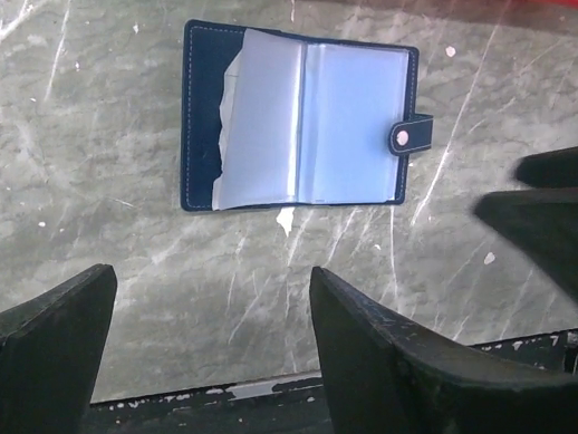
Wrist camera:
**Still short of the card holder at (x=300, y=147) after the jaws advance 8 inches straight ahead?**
no

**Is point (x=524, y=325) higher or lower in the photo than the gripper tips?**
lower

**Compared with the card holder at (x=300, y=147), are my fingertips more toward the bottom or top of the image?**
bottom

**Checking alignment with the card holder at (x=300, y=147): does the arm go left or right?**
right

